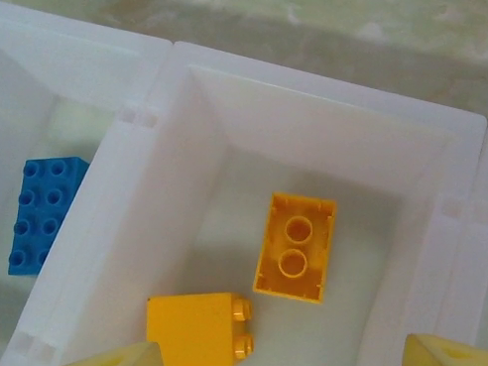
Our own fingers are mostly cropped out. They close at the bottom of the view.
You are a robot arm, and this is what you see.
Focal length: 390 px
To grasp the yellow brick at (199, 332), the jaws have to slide left.
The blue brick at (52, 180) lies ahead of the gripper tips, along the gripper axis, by 0.125 m.
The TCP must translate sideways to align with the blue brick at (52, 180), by 0.122 m left.
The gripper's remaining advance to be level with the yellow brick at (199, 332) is 0.059 m.
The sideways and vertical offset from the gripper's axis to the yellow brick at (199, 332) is 0.034 m left and 0.048 m down.
